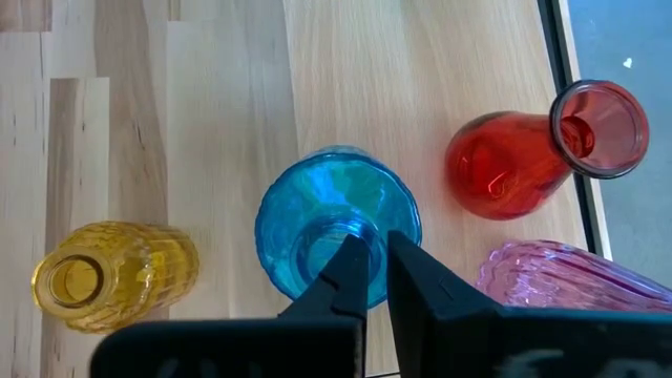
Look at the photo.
Prompt: Need depth of the point at (x=462, y=107) from the camera.
Response: Around 24.7cm.

Prompt: How far into the scene is the point at (x=266, y=144), counting from the camera?
Response: Its depth is about 27.5cm.

Prompt: What depth would a depth sensor at the camera report for the point at (x=636, y=189)?
Response: The point at (x=636, y=189) sits about 123.1cm away.

Prompt: Am I right that the point at (x=384, y=75) is closer to the camera than the point at (x=523, y=193), or not? Yes or no?
Response: no

Prompt: Between the point at (x=266, y=144) and the point at (x=523, y=193), what's the distance?
Response: That's roughly 18.7cm.

Prompt: Where along the depth axis is the point at (x=248, y=171), counting from the camera?
Response: The depth is 27.0cm.

